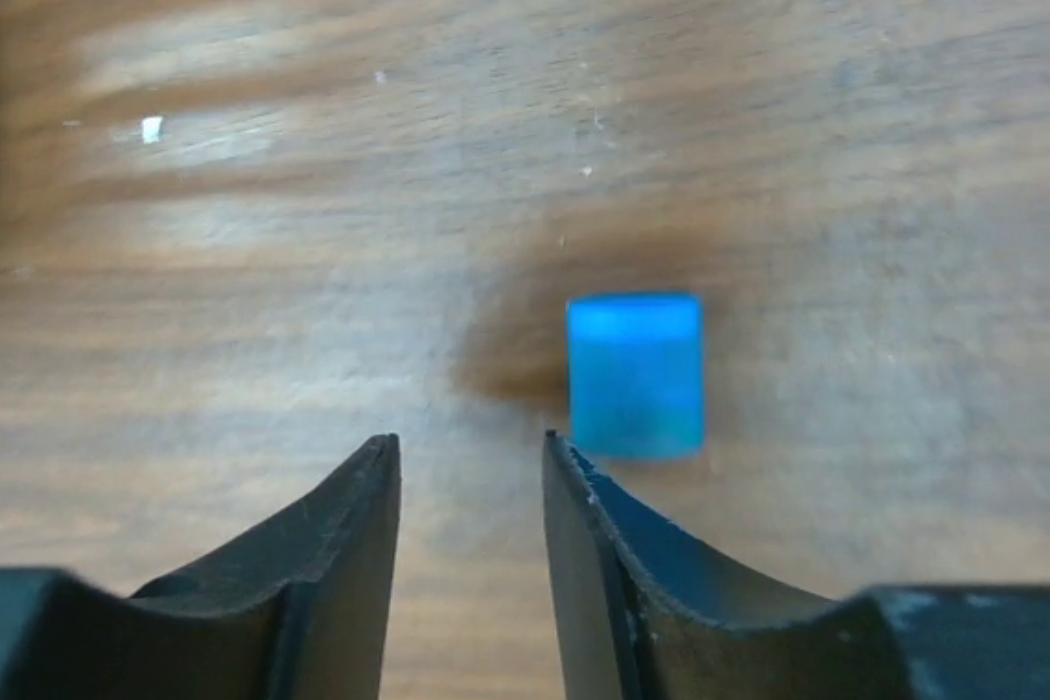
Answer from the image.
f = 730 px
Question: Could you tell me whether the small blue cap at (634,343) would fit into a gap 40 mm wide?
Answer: yes

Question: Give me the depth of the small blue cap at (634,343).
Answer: around 142 mm

